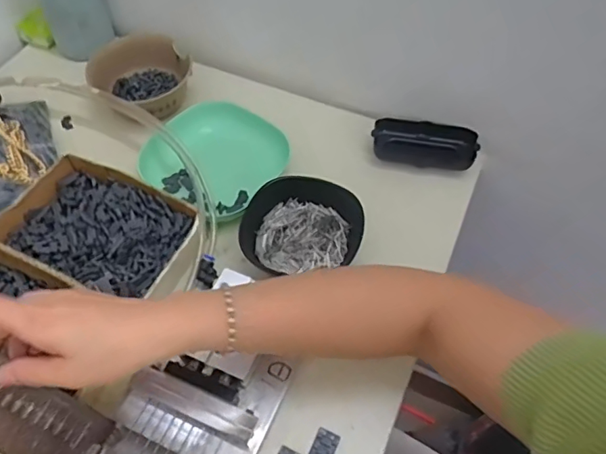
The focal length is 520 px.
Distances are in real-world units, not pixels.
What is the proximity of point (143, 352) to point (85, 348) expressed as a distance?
0.035 meters

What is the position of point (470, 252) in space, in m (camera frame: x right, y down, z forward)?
(0.217, 0.033, 0.674)

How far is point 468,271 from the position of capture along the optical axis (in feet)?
2.270

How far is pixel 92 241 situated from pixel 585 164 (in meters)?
0.427

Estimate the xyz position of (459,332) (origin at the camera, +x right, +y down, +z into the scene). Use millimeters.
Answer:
(103, 69, 341)

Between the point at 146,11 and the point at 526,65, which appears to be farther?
the point at 146,11

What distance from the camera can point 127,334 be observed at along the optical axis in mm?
322

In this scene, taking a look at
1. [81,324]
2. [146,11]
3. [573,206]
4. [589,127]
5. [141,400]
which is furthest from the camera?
[146,11]

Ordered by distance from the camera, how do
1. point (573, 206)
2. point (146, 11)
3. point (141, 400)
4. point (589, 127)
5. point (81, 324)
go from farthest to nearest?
point (146, 11), point (573, 206), point (141, 400), point (589, 127), point (81, 324)

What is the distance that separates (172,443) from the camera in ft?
1.284

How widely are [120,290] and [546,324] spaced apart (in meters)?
0.327

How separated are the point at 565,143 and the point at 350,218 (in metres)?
0.190

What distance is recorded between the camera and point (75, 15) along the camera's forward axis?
60.2 centimetres

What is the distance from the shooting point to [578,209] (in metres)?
0.470

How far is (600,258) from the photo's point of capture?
1.695 ft

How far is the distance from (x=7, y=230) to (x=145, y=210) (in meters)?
0.128

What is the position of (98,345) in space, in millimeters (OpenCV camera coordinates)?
(-126, 73, 317)

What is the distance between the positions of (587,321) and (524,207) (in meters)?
0.180

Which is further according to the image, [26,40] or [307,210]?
[26,40]

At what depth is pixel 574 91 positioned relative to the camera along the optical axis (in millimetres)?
333

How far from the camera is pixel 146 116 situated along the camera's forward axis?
0.523 m

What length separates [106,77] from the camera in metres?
0.589

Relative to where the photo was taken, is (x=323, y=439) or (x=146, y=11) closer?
(x=323, y=439)
